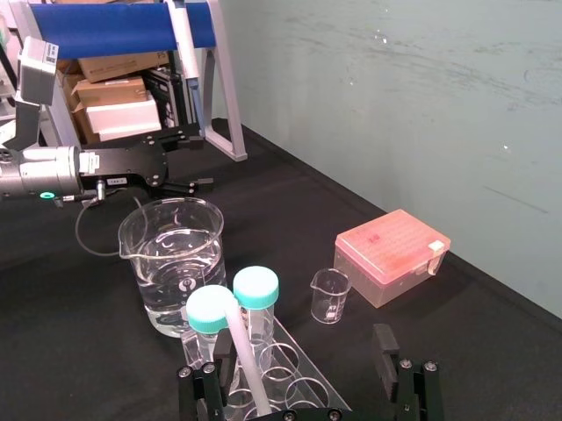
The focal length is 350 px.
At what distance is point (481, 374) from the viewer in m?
0.33

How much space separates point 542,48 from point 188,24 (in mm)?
568

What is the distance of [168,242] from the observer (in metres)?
0.37

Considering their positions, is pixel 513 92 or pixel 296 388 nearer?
pixel 296 388

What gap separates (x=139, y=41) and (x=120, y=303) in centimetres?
40.0

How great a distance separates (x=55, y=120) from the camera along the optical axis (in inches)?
19.29

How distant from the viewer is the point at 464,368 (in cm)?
33.9

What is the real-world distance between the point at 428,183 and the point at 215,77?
1105 millimetres

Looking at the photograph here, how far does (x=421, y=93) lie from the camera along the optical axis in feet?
2.44

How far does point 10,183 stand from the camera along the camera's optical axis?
359 mm

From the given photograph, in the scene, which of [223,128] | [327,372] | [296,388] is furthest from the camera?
[223,128]

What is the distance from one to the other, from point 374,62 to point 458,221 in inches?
16.56

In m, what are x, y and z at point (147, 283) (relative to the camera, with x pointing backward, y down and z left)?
(-0.312, 0.061, 0.124)

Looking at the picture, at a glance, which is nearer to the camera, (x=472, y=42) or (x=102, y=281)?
(x=102, y=281)

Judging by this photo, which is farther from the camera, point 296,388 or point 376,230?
point 376,230

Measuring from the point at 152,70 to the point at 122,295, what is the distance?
5.300ft

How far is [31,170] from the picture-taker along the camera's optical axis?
36.5cm

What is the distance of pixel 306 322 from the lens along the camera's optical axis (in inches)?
15.01

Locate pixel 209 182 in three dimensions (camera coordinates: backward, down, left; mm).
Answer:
(-425, -41, 92)

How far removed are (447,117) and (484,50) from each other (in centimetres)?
13.7

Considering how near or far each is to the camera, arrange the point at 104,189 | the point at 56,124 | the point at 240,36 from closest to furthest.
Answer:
1. the point at 104,189
2. the point at 56,124
3. the point at 240,36

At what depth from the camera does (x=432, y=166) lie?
0.79 metres

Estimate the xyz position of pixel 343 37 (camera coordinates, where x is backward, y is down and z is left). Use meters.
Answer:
(-0.865, -0.451, -0.149)
